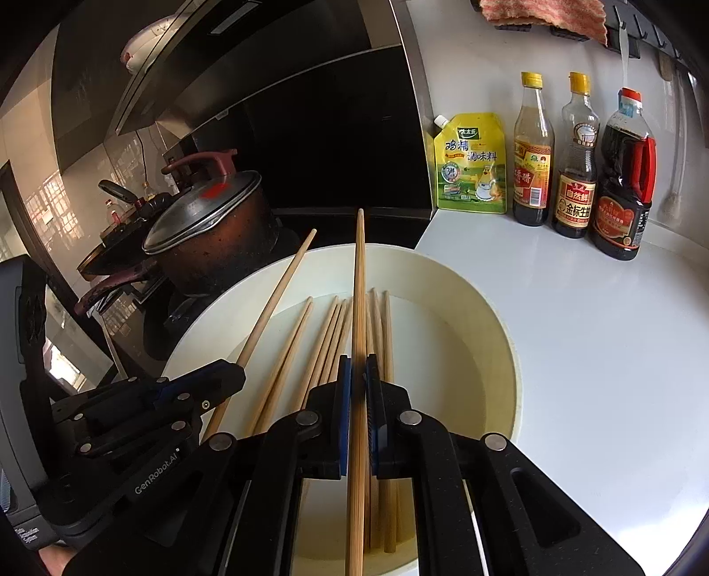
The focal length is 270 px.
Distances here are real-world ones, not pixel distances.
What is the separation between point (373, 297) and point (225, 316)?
0.16 metres

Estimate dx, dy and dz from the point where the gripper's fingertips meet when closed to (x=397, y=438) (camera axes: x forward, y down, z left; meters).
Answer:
(-0.056, 0.004, -0.011)

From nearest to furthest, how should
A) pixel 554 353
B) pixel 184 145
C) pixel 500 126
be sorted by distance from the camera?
pixel 554 353 < pixel 500 126 < pixel 184 145

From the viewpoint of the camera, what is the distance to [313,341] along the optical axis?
0.870 feet

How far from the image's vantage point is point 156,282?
545 mm

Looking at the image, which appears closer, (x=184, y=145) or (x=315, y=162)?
(x=315, y=162)

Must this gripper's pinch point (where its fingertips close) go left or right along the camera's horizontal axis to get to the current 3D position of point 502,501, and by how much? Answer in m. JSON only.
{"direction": "right", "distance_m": 0.033}

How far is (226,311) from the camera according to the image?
0.884ft

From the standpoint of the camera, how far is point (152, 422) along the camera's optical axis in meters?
0.09

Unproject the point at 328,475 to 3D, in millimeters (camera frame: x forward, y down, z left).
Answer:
(65, 48, 8)

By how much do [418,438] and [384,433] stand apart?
0.034 feet

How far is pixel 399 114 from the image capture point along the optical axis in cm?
33.4

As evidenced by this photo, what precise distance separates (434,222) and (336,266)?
0.731 ft

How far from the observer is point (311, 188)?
520 millimetres

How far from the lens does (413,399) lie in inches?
7.90

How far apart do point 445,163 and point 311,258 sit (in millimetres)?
301

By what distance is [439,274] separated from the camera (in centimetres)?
22.4

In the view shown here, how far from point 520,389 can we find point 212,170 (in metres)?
0.43

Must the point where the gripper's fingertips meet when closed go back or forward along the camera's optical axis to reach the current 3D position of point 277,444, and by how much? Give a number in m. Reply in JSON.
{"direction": "back", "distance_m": 0.064}

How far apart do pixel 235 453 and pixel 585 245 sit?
47.4cm

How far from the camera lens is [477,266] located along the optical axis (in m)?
0.33

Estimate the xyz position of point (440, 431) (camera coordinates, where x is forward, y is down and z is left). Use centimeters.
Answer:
(7.0, 3.7, -2.4)

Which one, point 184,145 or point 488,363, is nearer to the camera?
point 488,363

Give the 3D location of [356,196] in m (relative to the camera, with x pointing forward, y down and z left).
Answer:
(0.487, -0.200, 0.000)

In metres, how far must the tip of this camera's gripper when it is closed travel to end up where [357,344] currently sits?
0.02

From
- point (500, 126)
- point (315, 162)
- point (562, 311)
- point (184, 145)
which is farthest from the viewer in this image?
point (184, 145)

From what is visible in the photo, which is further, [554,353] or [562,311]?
[562,311]
